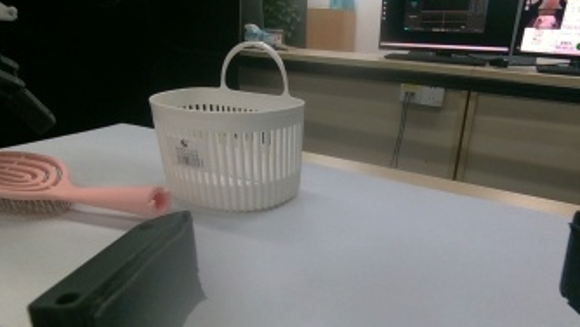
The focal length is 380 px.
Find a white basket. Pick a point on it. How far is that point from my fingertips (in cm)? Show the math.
Where the fingertips would meet: pixel (374, 219), depth: about 11.2 cm
White basket: pixel (230, 146), depth: about 34.1 cm
Ahead = object depth - fingertip depth = 34.1 - 11.2 = 22.9 cm
Right of the fingertips: about -11.2 cm
Down from the fingertips: about -5.2 cm
Straight-line distance = sqrt(ahead^2 + right^2 + down^2) = sqrt(22.9^2 + (-11.2)^2 + (-5.2)^2) = 26.0 cm
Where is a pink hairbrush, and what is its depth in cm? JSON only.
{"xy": [54, 188], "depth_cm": 34.5}
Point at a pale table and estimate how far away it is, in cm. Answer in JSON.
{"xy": [395, 277], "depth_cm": 28.9}
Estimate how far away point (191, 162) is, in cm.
35.3
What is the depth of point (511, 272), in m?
0.302
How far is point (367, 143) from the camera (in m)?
1.659
